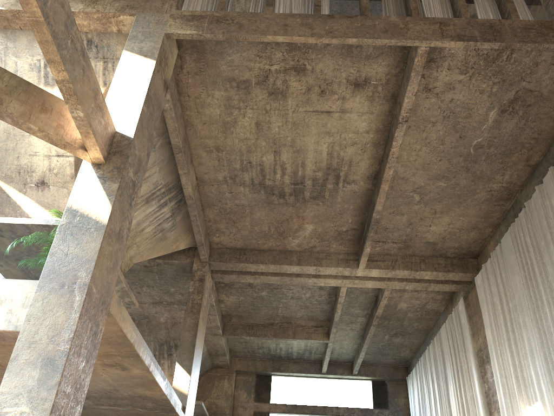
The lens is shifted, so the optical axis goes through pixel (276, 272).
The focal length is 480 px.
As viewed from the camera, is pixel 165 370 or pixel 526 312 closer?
pixel 526 312

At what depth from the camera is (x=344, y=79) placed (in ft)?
30.9

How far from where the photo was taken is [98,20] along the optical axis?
28.4ft

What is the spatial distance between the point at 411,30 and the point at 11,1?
7238mm

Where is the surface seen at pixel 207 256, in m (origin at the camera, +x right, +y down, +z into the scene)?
(-2.08, -0.47, 14.22)

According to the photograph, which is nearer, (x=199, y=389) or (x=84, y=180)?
(x=84, y=180)

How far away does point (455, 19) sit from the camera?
8.37m

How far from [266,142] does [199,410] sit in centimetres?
1187

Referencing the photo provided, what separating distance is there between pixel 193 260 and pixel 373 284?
18.5 feet

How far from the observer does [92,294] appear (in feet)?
18.4

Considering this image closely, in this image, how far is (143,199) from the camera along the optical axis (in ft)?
37.8

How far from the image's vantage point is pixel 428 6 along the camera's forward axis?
922 cm

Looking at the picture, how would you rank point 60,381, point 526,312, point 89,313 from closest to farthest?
point 60,381
point 89,313
point 526,312

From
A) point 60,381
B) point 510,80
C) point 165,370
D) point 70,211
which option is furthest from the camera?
point 165,370

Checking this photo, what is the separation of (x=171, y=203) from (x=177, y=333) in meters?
7.20

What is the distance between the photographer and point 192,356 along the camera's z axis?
12.8 m

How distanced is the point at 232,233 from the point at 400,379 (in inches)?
484

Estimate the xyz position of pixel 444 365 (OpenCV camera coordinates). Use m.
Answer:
(5.85, 3.25, 16.54)

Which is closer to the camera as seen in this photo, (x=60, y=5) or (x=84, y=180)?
(x=60, y=5)

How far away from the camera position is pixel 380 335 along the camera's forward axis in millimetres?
19485

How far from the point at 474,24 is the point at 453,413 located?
11.6m

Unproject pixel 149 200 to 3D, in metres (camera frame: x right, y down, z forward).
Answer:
(-3.15, -1.76, 11.71)

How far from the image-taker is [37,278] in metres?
10.4
